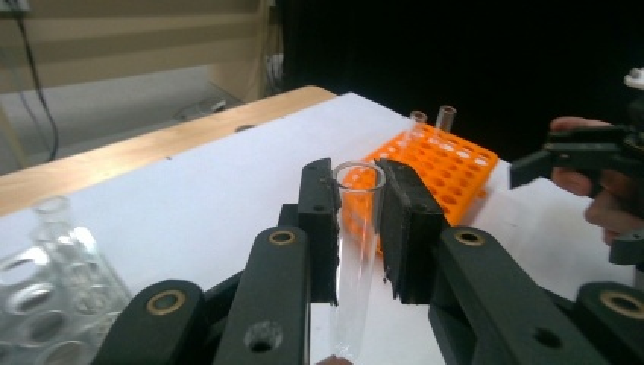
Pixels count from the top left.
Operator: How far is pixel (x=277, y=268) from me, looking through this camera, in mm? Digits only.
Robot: 64
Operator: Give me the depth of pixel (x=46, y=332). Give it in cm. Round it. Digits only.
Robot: 17
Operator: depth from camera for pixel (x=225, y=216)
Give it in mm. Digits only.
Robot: 350
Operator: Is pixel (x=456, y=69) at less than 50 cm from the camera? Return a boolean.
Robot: false
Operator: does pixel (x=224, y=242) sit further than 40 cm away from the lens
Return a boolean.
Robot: false
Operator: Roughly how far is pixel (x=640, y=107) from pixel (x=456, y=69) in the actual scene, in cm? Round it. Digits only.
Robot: 92
